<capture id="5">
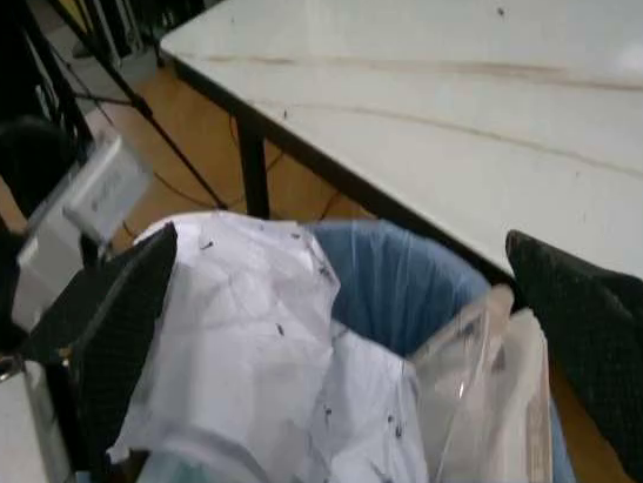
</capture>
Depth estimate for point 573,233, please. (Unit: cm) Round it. Approximately 23 cm.
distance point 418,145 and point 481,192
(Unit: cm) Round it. Approximately 6 cm.
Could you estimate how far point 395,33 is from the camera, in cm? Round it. Approximately 44 cm.
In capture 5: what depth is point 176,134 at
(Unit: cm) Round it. Approximately 199 cm.
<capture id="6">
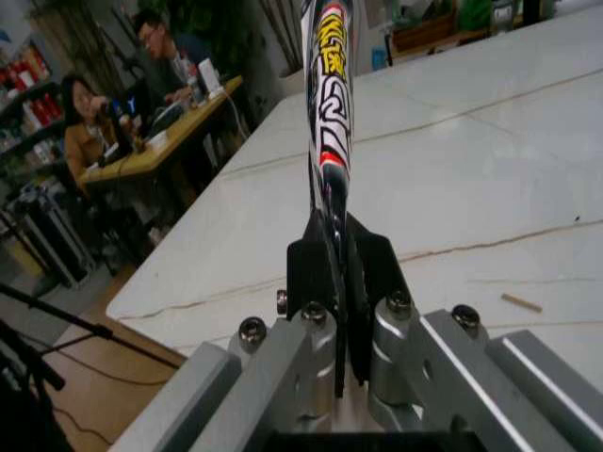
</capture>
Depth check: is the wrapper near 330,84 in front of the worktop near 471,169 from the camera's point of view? Yes.
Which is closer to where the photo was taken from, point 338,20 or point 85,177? Point 338,20.
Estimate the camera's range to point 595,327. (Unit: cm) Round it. Approximately 27 cm.
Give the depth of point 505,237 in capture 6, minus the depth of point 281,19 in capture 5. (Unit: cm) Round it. -18 cm.
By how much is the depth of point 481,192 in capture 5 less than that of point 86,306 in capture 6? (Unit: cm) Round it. 209 cm.
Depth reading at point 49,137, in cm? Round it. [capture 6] Approximately 243 cm.
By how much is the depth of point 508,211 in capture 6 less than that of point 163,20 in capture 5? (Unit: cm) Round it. 184 cm.
